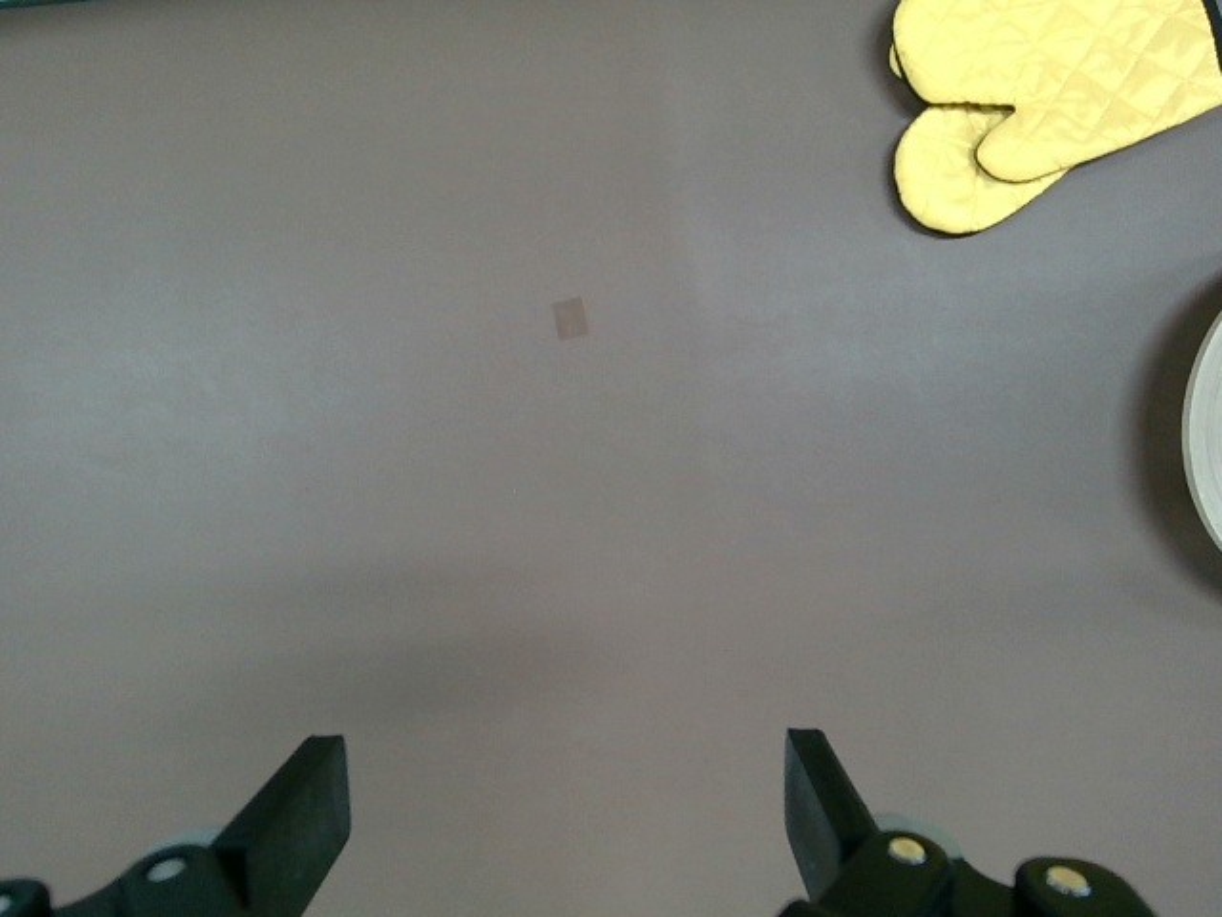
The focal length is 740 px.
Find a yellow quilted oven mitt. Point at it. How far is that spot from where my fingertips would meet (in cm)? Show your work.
Where the fingertips would meet: pixel (570, 746), depth ≈ 16.4 cm
Yellow quilted oven mitt: pixel (948, 191), depth ≈ 55.3 cm
Forward = object depth - fingertip depth = 55.3 - 16.4 = 38.9 cm
Right of the fingertips ≈ 25.9 cm
Down from the fingertips ≈ -26.9 cm
Straight-line distance = sqrt(forward^2 + right^2 + down^2) = sqrt(38.9^2 + 25.9^2 + (-26.9)^2) = 53.9 cm
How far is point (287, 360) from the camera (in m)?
0.591
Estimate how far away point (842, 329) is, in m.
0.577
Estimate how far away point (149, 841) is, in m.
0.616
